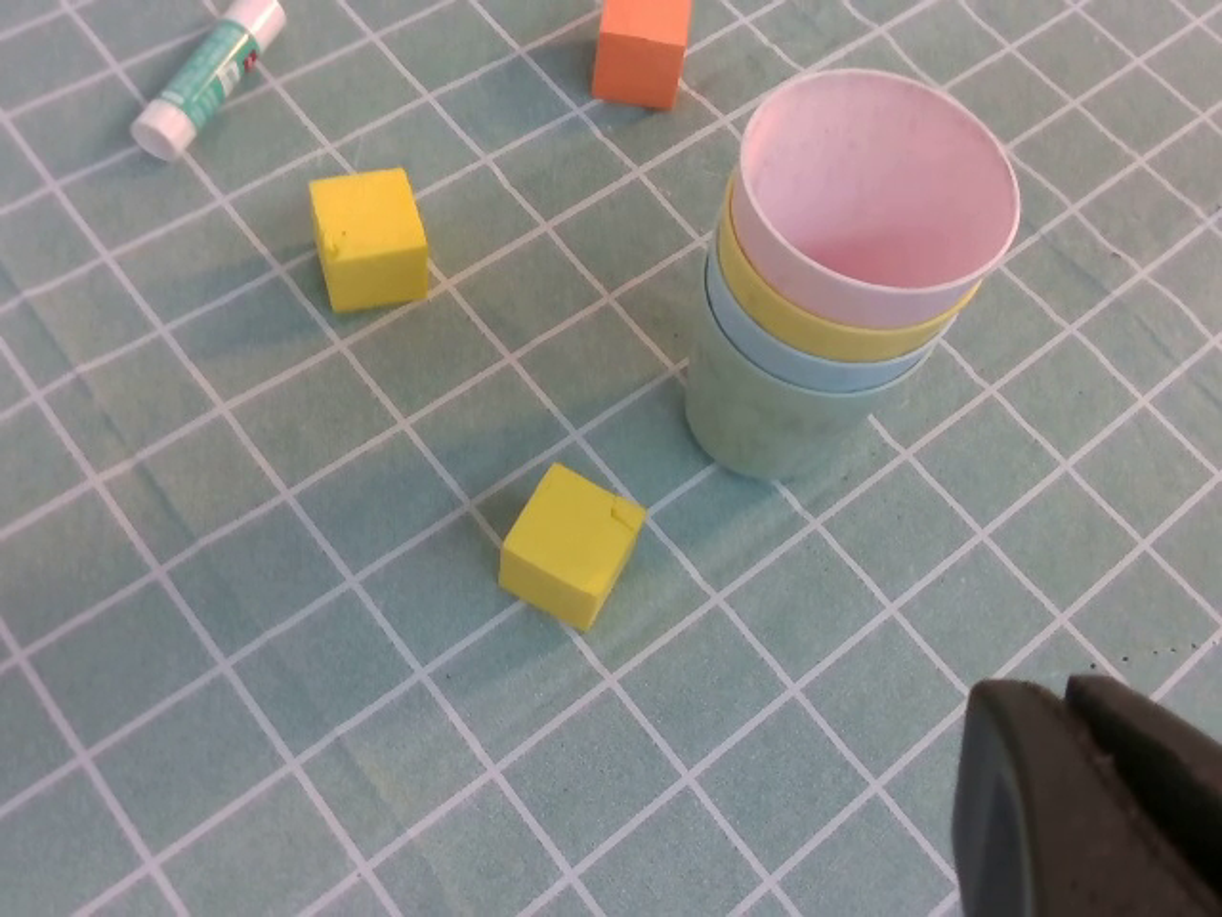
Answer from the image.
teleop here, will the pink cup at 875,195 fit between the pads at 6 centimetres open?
No.

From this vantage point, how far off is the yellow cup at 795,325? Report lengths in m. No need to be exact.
About 0.33 metres.

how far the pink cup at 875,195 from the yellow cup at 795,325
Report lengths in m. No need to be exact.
About 0.06 metres.

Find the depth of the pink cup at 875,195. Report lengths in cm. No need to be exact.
About 36 centimetres.

